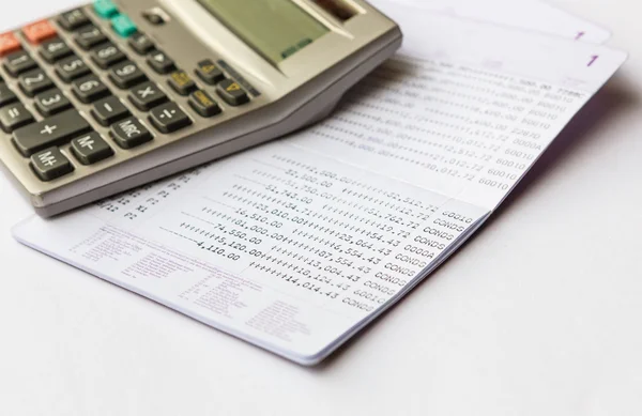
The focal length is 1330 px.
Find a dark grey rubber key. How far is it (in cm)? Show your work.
Location: (50, 132)
Endpoints: (15, 143), (86, 120)
Span in the image = sqrt((86 - 15)**2 + (143 - 120)**2) = 75 px
Real span ~ 2.3 cm
Depth = focal length * real span / span in the image = 1330 * 2.3 / 75 = 40.8 cm
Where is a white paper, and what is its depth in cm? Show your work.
Location: (340, 193)
Endpoints: (135, 291), (623, 56)
Span in the image = sqrt((623 - 135)**2 + (291 - 56)**2) = 542 px
Real span ~ 16.0 cm
Depth = focal length * real span / span in the image = 1330 * 16.0 / 542 = 39.3 cm
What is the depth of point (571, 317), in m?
0.354
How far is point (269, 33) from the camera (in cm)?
44.6
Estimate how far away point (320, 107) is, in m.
0.435
